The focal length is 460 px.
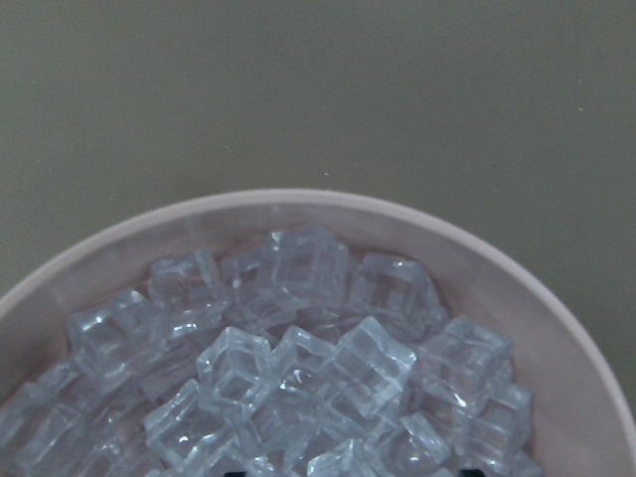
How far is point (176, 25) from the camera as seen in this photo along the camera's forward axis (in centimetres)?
19.9

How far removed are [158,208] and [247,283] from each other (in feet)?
0.238

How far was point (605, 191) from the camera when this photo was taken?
22.4 cm

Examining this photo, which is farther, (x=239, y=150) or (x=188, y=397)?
(x=239, y=150)

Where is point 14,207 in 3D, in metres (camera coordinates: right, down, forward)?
(-0.130, -0.015, 0.196)

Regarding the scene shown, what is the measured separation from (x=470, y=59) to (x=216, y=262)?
15.2 centimetres

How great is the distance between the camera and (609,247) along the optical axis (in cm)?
22.6

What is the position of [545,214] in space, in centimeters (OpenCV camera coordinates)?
(10.9, -1.3, 22.2)

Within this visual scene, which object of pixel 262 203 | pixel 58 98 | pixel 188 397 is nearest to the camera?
pixel 262 203

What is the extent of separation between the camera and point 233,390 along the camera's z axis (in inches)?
6.38

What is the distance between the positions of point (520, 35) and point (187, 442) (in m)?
0.224

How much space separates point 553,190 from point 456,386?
0.116 metres

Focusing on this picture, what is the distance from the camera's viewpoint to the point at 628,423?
12.8 centimetres

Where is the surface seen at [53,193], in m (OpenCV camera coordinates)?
(-0.114, -0.021, 0.198)

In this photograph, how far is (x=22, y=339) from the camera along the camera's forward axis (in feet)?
0.404

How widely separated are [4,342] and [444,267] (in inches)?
4.97

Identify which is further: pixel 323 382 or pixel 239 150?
pixel 239 150

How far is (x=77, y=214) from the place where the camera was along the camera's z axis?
7.83 inches

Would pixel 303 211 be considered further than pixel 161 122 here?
No

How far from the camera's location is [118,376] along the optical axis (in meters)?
0.147

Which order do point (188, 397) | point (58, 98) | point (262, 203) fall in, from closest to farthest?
point (262, 203) < point (188, 397) < point (58, 98)

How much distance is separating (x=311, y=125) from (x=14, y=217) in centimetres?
13.4

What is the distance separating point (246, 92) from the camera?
0.204 m
